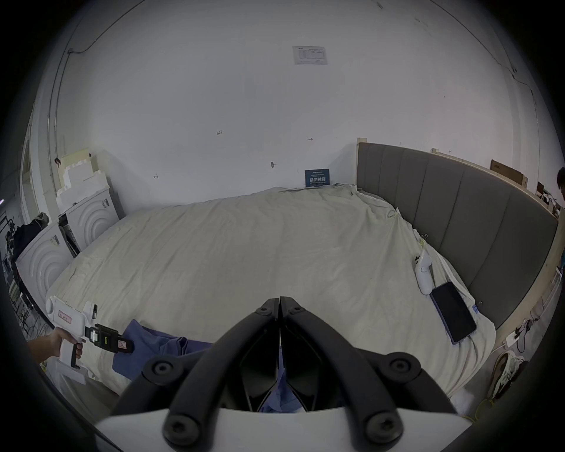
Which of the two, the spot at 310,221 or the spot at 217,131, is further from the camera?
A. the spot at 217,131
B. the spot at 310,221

A

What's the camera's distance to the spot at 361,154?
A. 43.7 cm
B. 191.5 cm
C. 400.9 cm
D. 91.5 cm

D

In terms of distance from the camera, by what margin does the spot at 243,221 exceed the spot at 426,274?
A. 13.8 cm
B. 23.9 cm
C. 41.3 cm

C

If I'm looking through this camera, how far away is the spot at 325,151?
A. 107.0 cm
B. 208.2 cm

A

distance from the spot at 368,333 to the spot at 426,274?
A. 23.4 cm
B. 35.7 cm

A

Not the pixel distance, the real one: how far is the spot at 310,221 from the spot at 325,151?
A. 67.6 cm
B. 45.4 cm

A

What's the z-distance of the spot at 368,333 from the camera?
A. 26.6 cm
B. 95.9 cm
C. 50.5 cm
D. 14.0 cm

A

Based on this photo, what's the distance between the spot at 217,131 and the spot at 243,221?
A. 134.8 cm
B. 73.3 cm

B

